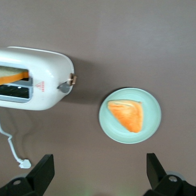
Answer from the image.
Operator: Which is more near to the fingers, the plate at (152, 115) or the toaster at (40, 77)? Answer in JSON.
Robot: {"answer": "toaster"}
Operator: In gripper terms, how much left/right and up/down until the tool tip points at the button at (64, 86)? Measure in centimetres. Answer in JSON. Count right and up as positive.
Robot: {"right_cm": -10.1, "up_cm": 5.3}
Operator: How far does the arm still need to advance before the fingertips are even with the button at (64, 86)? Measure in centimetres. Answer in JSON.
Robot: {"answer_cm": 21.6}
